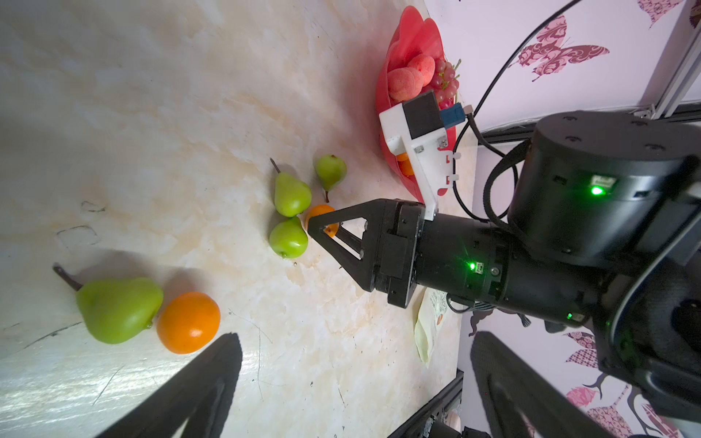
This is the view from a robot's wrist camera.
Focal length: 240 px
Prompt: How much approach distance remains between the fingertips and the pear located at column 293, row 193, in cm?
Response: Approximately 12.3 cm.

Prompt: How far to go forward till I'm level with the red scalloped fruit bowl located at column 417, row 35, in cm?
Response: Approximately 34.6 cm.

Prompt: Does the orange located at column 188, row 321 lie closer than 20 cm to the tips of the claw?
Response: Yes.

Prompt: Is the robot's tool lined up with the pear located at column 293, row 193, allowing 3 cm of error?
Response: No.

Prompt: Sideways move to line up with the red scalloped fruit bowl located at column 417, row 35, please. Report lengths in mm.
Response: 95 mm right.

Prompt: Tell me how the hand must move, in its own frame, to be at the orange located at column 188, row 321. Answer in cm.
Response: 9.4 cm left, then 2.9 cm down, then 3.8 cm forward.

